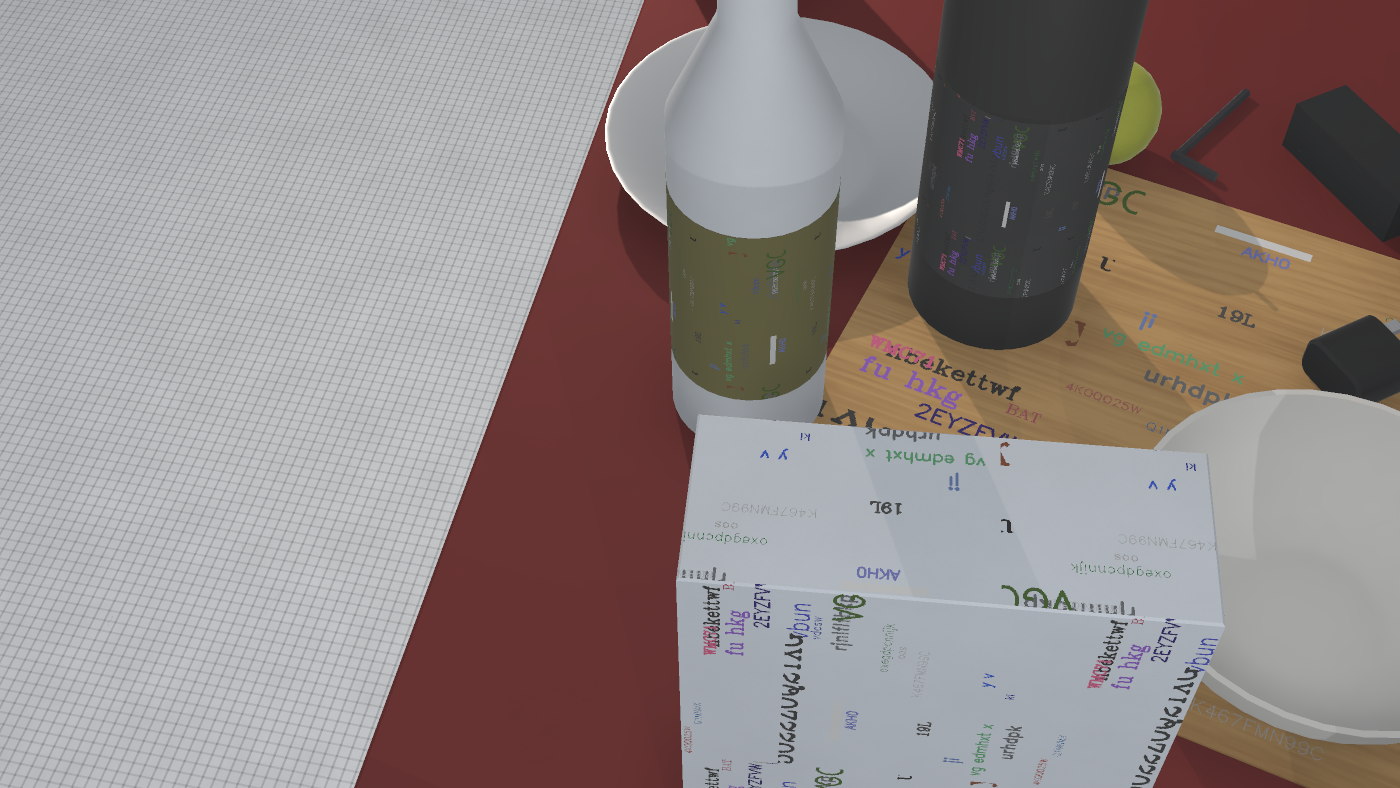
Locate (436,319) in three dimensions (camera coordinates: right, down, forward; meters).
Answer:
(-0.315, -0.089, 2.039)

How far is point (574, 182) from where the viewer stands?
2181mm

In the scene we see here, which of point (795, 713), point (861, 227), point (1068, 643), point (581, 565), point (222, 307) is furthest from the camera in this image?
point (222, 307)

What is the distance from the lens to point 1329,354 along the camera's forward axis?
0.839m

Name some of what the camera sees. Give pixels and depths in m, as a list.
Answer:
- hex key [1202, 133]: 0.968 m
- box [938, 608]: 0.522 m

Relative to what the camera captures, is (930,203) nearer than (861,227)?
Yes

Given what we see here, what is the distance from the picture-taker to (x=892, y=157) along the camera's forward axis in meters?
0.953

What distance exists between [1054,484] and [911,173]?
0.418 meters

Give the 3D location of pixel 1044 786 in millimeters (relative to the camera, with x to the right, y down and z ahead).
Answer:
(123, 140, 608)

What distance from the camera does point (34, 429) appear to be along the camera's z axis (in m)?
1.940

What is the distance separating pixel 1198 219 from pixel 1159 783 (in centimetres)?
34.0

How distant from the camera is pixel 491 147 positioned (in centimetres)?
222.3

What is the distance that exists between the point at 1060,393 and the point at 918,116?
197 millimetres

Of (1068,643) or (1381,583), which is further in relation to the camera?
(1381,583)

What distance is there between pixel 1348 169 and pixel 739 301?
0.386 metres

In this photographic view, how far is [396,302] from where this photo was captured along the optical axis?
205.6 cm

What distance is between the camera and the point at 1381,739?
0.677 meters

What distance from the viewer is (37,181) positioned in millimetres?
2189
